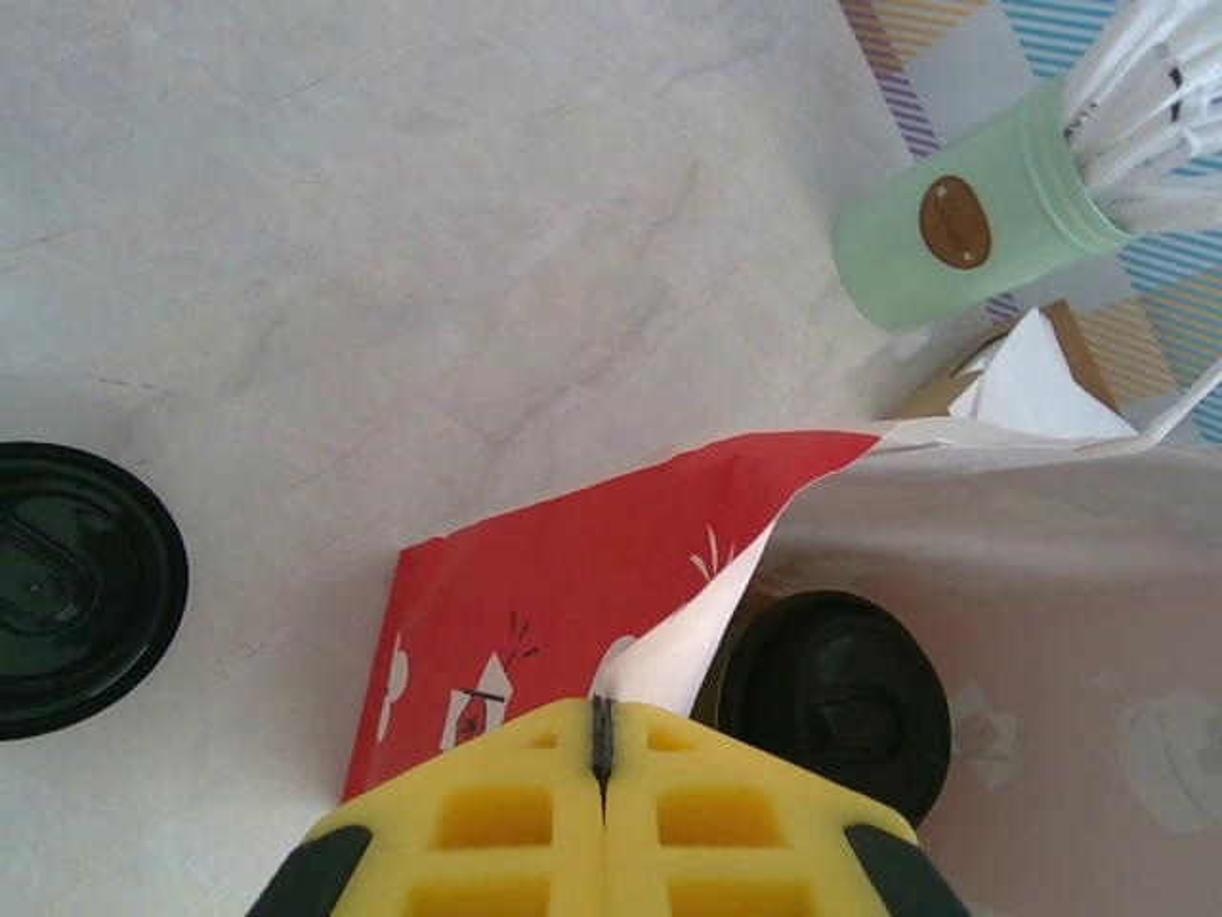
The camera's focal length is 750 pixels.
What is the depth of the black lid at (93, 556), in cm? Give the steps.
True size: about 8.2 cm
Opposite edges: (93, 457), (93, 713)
Size in the image = 713 - 457 = 256 px
Distance from the camera = focal length * true size / size in the image = 750 * 8.2 / 256 = 24.0 cm
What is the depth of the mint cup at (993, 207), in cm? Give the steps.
True size: about 15.3 cm
Opposite edges: (842, 280), (1076, 168)
Size in the image = sqrt((1076 - 842)^2 + (280 - 168)^2) = 259 px
Distance from the camera = focal length * true size / size in the image = 750 * 15.3 / 259 = 44.3 cm
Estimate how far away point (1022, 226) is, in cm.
42.9
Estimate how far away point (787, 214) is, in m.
0.51
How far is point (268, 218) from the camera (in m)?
0.32
